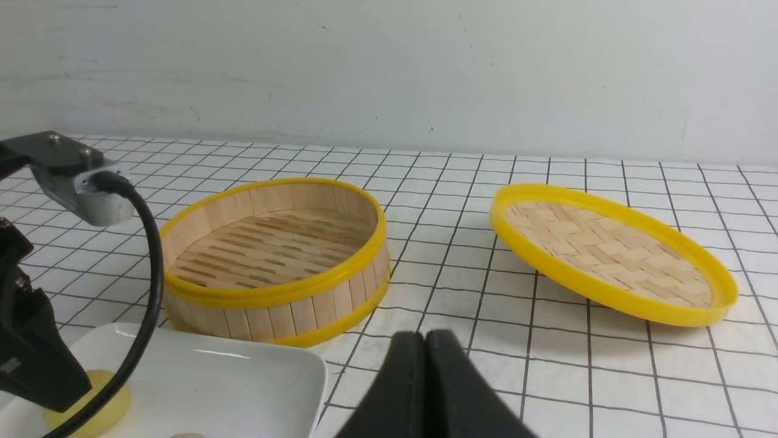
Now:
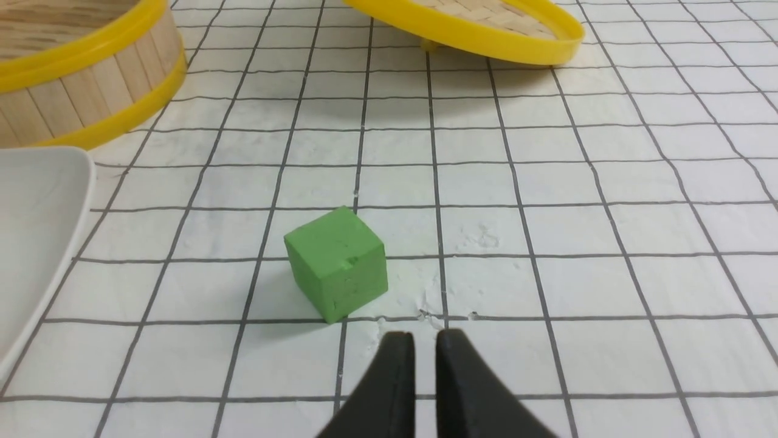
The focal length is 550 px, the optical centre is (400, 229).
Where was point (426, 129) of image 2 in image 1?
[585, 366]
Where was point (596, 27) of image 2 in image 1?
[751, 278]
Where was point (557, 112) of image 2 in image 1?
[709, 368]
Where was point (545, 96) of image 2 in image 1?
[698, 348]
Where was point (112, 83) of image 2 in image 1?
[342, 299]
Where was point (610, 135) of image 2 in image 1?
[760, 401]
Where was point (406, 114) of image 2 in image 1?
[567, 348]
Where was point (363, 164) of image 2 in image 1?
[527, 394]
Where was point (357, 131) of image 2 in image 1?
[523, 359]
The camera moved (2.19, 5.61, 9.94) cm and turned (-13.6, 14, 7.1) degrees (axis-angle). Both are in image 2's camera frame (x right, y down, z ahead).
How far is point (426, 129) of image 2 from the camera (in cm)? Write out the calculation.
Same point in image 1: (585, 366)
Lens distortion: small
Without the rotation = (585, 366) rotated by (13.6, -14, -7.1) degrees = (448, 215)
Parallax in y = 215 − 129 = 86 px
Pixels from centre = 215 − 229 = -14 px
Depth = (focal length × move down − pixels from centre × move ahead) / parallax = (550 × 5.61 − (-14) × 9.94) / 86 = (3085.5 − (-139.16)) / 86 = 3224.66 / 86 = 37.5 cm
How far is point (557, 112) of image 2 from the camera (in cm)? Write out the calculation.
Same point in image 1: (709, 368)
Lens distortion: small
Without the rotation = (709, 368) rotated by (13.6, -14, -7.1) degrees = (551, 201)
Parallax in y = 201 − 112 = 89 px
Pixels from centre = 201 − 229 = -28 px
Depth = (focal length × move down − pixels from centre × move ahead) / parallax = (550 × 5.61 − (-28) × 9.94) / 89 = (3085.5 − (-278.32)) / 89 = 3363.82 / 89 = 37.8 cm
